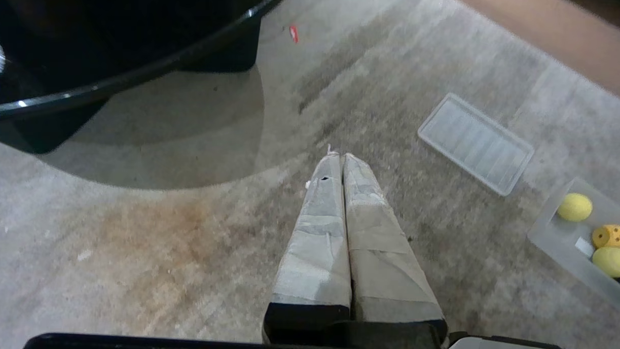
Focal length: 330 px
Q1. Please compute the straight-line distance between the spot at x=506, y=270 and the spot at x=158, y=25. [cm]
A1. 79.8

Q2. Find the distance between the spot at x=605, y=151 and the camera. [cm]
A2. 88.9

Q3. How far back from the lens is the spot at x=158, y=25, in cm?
A3. 35.9

Q4. Relative to the camera, is the spot at x=506, y=270 farther off than the spot at x=529, y=11? True or false?
A4. False.

Q5. How far is the spot at x=47, y=61 from me, looking through this camera, in cm?
A5. 32.8

Q6. Along the viewing direction, how far away is the spot at x=159, y=266, in cm?
A6. 66.2

Q7. How far is the spot at x=540, y=49 from me, looking through this camera, in cm?
A7. 104.7

Q8. Q: distance between the spot at x=159, y=266 and the spot at x=605, y=151, in cm?
A8. 116.3

